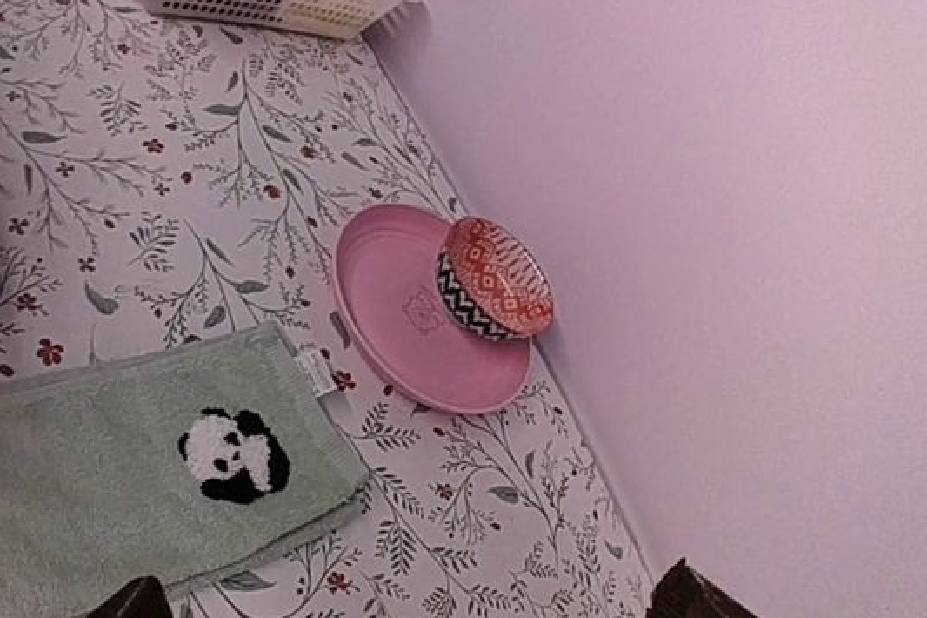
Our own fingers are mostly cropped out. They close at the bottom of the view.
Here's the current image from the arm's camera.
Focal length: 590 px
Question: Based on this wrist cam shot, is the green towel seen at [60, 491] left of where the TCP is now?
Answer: yes

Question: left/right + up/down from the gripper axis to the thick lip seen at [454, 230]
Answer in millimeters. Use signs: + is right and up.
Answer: (42, -62)

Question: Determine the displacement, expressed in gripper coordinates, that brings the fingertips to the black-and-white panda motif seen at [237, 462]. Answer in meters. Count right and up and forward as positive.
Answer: (-0.100, -0.137, 0.203)

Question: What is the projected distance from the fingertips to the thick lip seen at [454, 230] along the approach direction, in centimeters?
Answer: 40.9

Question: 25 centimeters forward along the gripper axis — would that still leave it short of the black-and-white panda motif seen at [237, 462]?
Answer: no

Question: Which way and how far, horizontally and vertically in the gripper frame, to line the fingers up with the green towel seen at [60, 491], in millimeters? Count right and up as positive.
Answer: (-181, -111)

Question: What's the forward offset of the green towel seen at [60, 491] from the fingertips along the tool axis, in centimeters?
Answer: 13.7

